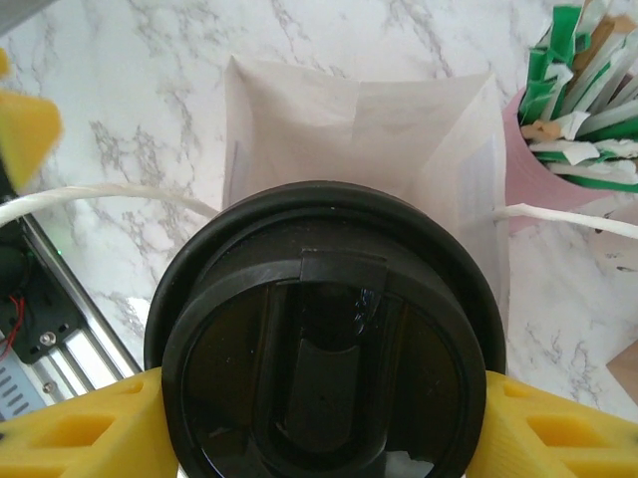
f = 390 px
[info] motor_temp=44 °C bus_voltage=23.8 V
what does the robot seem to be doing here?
it seems to be putting a lidded cup into a white paper bag or taking it out.
Depth of the takeout coffee @ (x=324, y=349) from the viewer in cm?
In this image, the depth of the takeout coffee @ (x=324, y=349) is roughly 8.1 cm.
How far is the spot at pixel (x=212, y=396) from where the picture was taken in cm?
The distance between the lens and the spot at pixel (x=212, y=396) is 8.1 cm.
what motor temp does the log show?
44 °C
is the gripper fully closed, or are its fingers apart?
its fingers are apart, closed around something between them.
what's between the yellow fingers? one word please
cup
What is the distance between the camera and the spot at pixel (x=576, y=417) in cm?
From where the picture was taken, the spot at pixel (x=576, y=417) is about 7.0 cm away.
